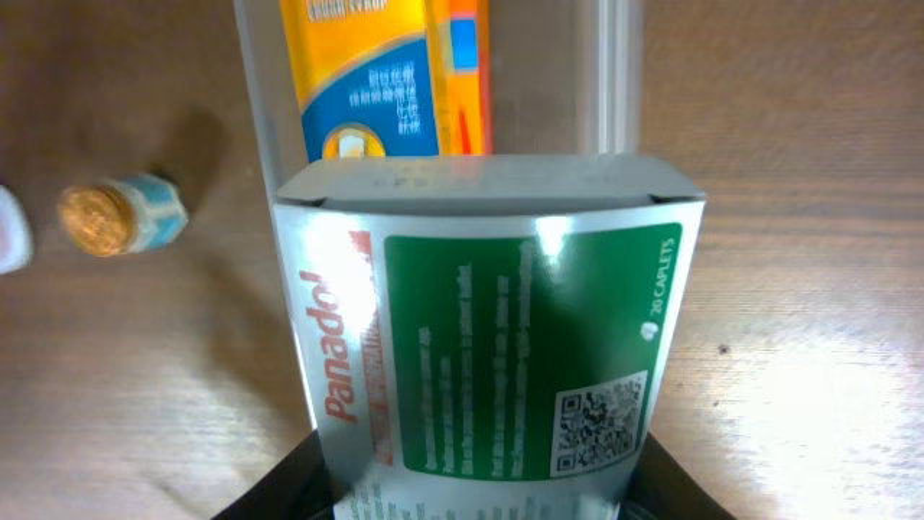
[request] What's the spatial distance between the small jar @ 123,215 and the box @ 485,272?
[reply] Straight line: 28.2 centimeters.
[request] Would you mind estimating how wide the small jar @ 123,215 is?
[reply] I'd estimate 4.1 centimeters.
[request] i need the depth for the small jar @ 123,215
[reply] I'd say 26.1 centimeters.
